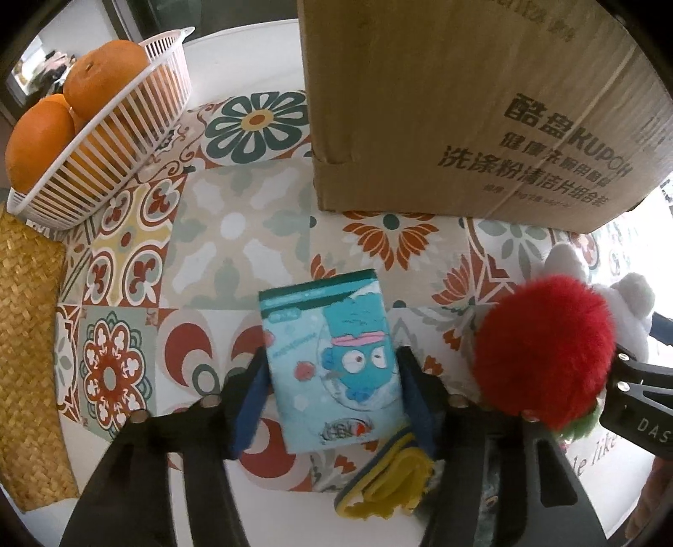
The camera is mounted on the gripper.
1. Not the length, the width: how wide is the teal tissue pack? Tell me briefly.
Somewhere near 2.0 inches.
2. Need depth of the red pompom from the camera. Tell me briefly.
Close to 2.7 inches.
